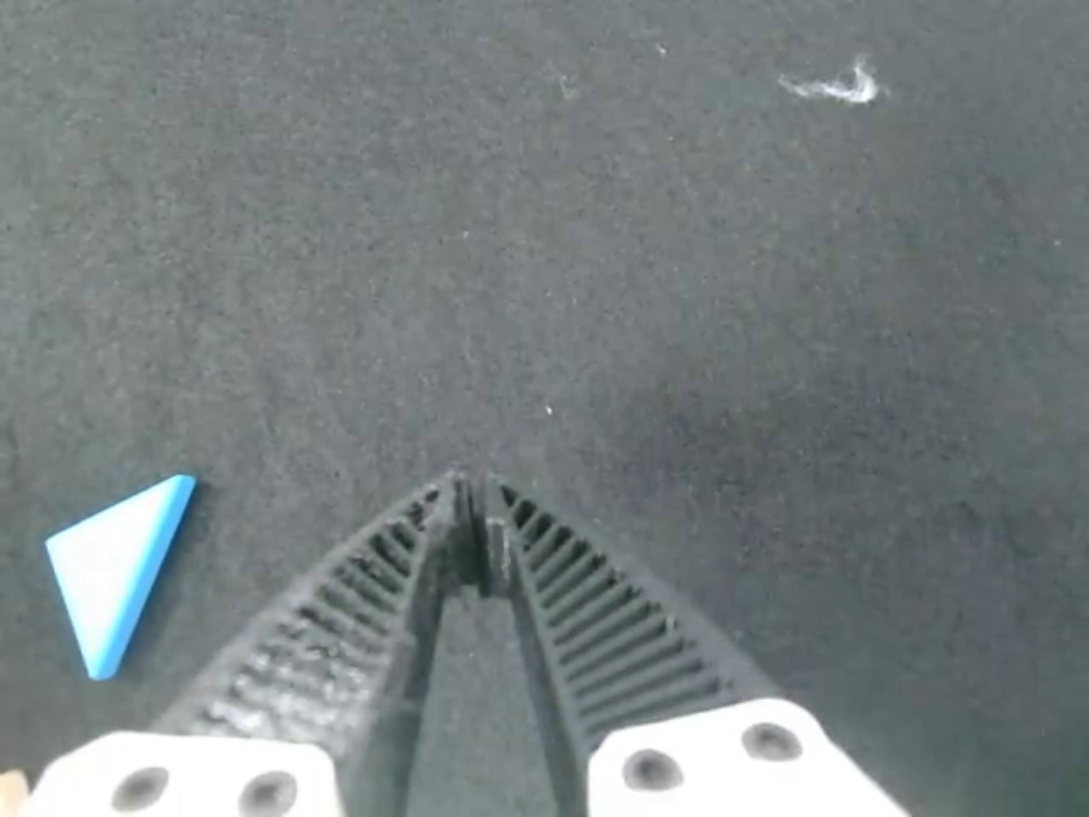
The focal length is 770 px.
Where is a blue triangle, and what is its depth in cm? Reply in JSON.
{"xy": [118, 569], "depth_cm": 17.3}
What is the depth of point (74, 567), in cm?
17.4
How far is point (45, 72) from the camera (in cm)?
21.1
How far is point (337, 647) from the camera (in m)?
0.093
